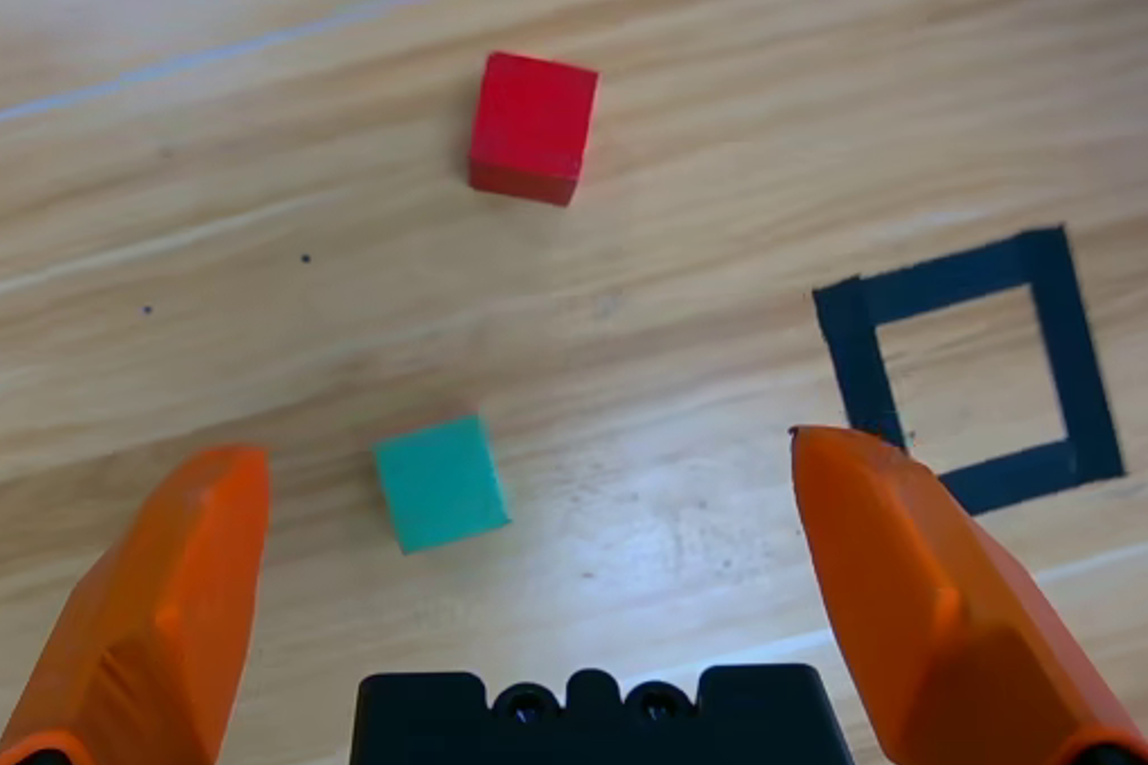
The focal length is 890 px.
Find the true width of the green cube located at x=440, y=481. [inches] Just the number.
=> 1.6
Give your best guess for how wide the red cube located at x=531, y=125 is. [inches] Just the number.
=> 1.6
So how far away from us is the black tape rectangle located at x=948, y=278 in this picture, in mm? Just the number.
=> 346
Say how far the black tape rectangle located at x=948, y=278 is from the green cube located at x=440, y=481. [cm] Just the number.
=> 21.5
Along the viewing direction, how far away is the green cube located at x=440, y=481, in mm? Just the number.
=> 311
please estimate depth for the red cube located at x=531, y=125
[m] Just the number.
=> 0.309
